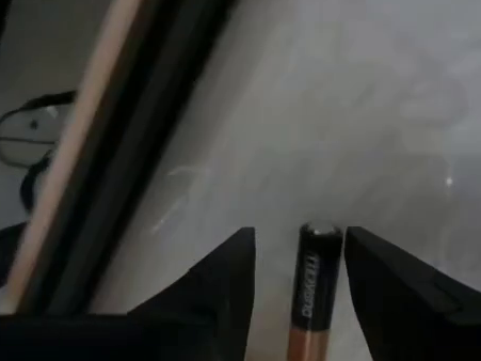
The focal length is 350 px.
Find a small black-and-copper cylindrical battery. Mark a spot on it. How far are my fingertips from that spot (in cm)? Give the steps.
Where the fingertips would meet: at (297, 243), depth ~ 11.0 cm
Small black-and-copper cylindrical battery: at (319, 253), depth ~ 10.4 cm
Ahead = object depth - fingertip depth = 10.4 - 11.0 = -0.6 cm
Right of the fingertips ~ 0.6 cm
Down from the fingertips ~ 0.2 cm
Distance = sqrt(ahead**2 + right**2 + down**2) = sqrt((-0.6)**2 + 0.6**2 + 0.2**2) = 0.9 cm
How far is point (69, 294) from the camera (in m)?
0.132
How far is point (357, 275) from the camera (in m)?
0.093
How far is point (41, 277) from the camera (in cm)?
12.5
